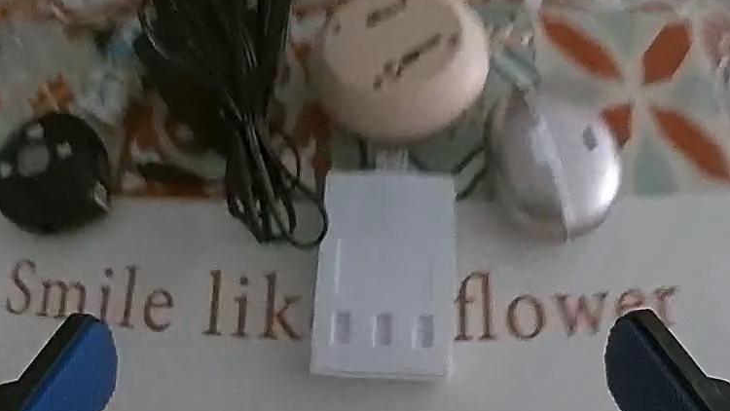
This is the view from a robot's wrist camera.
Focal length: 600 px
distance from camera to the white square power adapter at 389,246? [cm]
Somewhere near 20.8cm.
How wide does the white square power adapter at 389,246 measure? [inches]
Something like 1.9in.
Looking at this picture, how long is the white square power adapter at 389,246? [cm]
I make the white square power adapter at 389,246 about 7.4cm.
